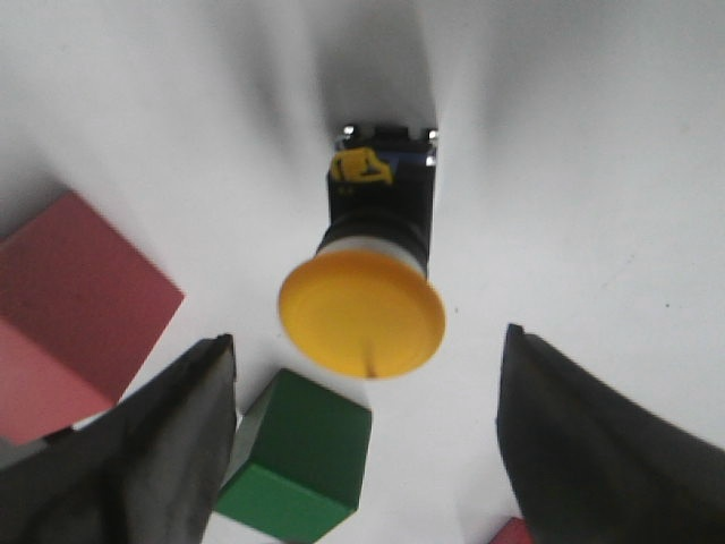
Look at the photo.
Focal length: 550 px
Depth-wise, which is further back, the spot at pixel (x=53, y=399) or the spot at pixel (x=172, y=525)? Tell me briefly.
It would be the spot at pixel (x=53, y=399).

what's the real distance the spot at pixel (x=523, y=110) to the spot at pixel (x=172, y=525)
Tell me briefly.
My estimate is 133 mm.

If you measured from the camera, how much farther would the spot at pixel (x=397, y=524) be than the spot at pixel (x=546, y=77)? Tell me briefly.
About 156 mm.

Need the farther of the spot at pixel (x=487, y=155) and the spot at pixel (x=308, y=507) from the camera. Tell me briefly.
I'd go with the spot at pixel (x=308, y=507).

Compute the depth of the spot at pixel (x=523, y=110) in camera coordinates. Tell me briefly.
About 159 mm from the camera.

